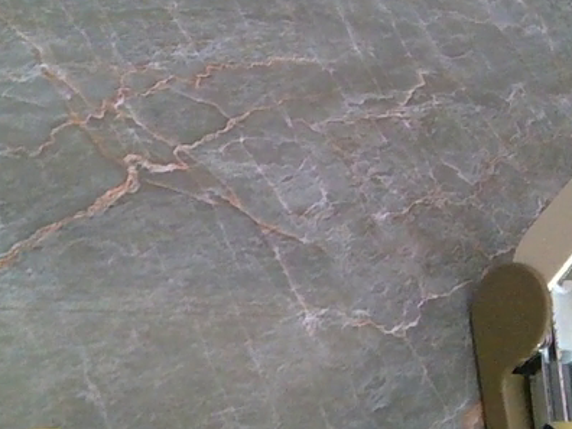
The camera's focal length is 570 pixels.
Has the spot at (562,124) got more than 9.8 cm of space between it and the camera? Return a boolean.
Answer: True
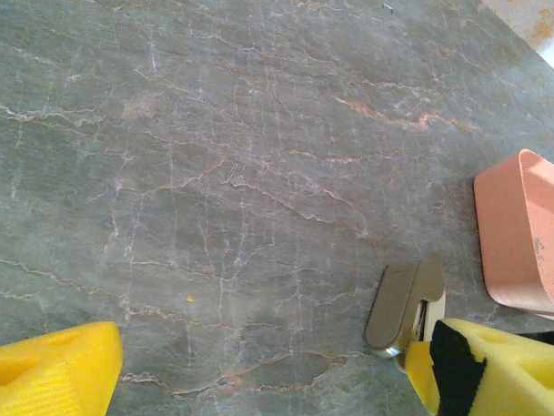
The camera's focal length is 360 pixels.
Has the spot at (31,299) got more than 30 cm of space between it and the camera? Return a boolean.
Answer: False
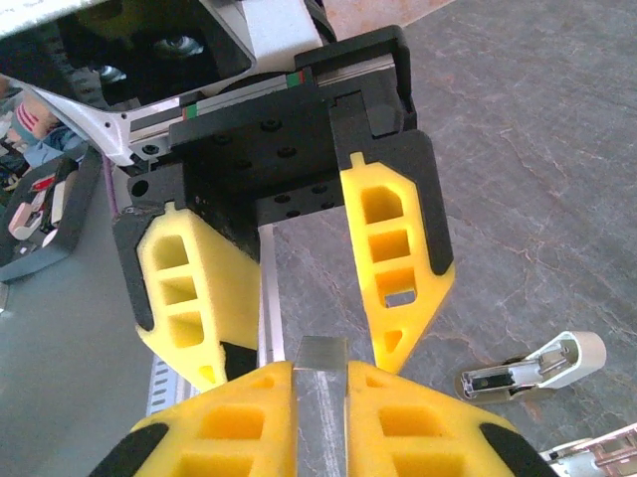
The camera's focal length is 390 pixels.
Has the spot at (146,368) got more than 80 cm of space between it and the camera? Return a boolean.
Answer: False
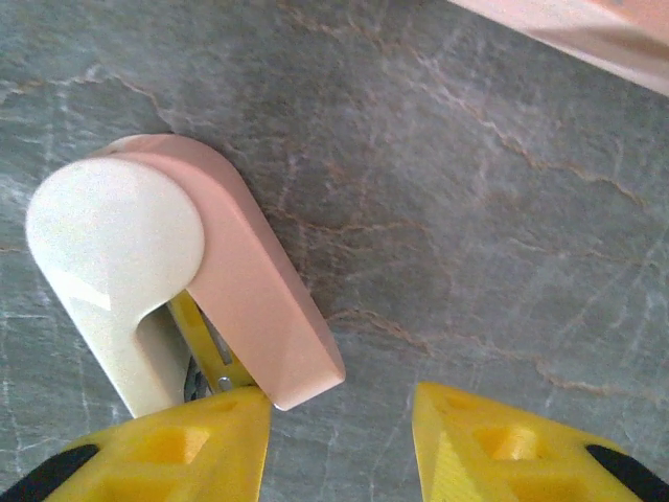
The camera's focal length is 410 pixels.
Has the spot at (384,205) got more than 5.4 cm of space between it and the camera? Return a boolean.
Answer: True
